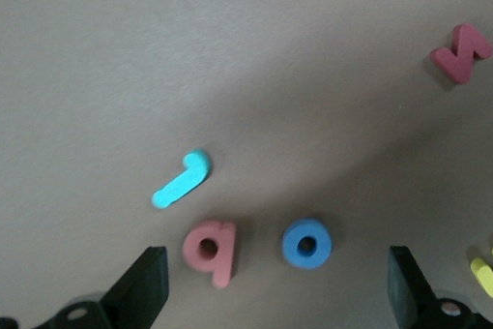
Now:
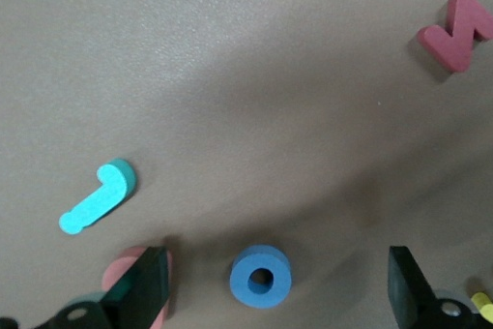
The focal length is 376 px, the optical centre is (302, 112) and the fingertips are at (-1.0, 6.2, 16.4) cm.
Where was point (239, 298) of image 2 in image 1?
[290, 261]
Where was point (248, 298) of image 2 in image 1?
[297, 260]
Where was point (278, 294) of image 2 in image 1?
[321, 257]
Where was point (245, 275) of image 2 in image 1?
[295, 242]
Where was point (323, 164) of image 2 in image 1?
[356, 155]
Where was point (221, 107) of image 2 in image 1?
[274, 108]
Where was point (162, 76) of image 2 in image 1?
[226, 83]
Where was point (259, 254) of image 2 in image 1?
[305, 225]
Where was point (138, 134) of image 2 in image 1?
[212, 130]
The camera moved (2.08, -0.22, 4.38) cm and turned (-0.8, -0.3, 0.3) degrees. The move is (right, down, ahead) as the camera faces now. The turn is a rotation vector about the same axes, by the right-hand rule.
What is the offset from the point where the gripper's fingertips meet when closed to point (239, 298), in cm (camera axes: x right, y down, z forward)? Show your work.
In image 1: (290, 261)
Lens distortion: small
With the camera's turn undone = (290, 261) rotated by (0.8, 0.3, -0.3) degrees = (293, 255)
Shift in x = 293 - 239 = 54 px
Pixels from centre = 293 - 302 = -9 px
Depth = (focal length * move right - pixels from centre * move ahead) / shift = (376 * 2.08 - (-9) * 4.38) / 54 = (782.08 - (-39.42)) / 54 = 821.5 / 54 = 15.2 cm
Right of the camera = (x - centre x) * depth / focal length = (239 - 302) * 15.2 / 376 = -2.5 cm
Down from the camera = (y - centre y) * depth / focal length = (298 - 112) * 15.2 / 376 = 7.5 cm
Offset = (right, down, depth) - fingertips = (-2.5, 7.5, 15.2) - (-1.0, 6.2, 16.4) = (-1.5, 1.3, -1.2) cm
Between the fingers? maybe
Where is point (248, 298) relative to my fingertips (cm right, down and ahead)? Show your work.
In image 1: (297, 260)
Lens distortion: small
With the camera's turn undone = (297, 260) rotated by (0.8, 0.3, -0.3) degrees = (300, 254)
Shift in x = 300 - 248 = 52 px
Pixels from centre = 300 - 302 = -2 px
Depth = (focal length * move right - pixels from centre * move ahead) / shift = (376 * 2.08 - (-2) * 4.38) / 52 = (782.08 - (-8.76)) / 52 = 790.84 / 52 = 15.2 cm
Right of the camera = (x - centre x) * depth / focal length = (248 - 302) * 15.2 / 376 = -2.2 cm
Down from the camera = (y - centre y) * depth / focal length = (298 - 112) * 15.2 / 376 = 7.5 cm
Offset = (right, down, depth) - fingertips = (-2.2, 7.5, 15.2) - (-1.0, 6.2, 16.4) = (-1.2, 1.3, -1.2) cm
Between the fingers? maybe
